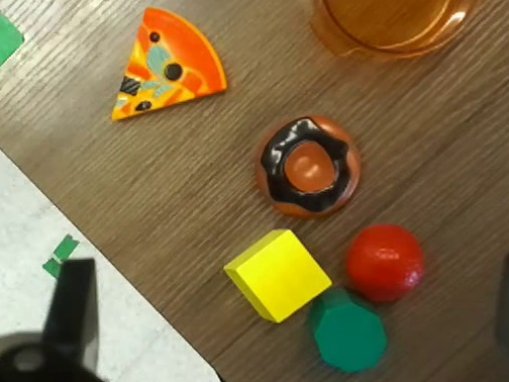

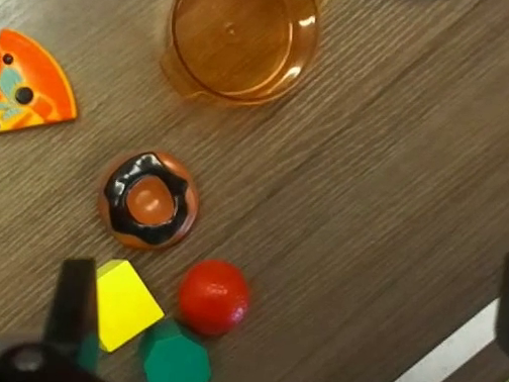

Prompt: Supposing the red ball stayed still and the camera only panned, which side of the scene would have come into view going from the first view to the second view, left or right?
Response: right

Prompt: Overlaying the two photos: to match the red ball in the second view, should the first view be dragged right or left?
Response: left

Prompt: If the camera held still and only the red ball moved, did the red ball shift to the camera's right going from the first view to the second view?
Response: no

